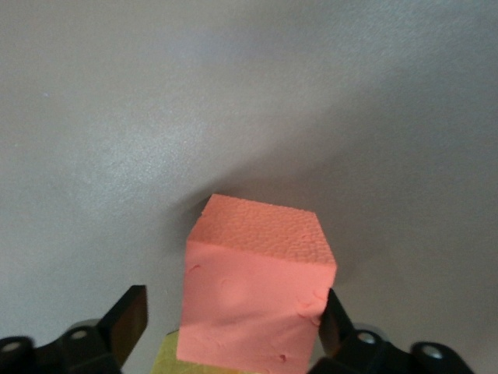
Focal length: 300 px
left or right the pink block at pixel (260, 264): Right.
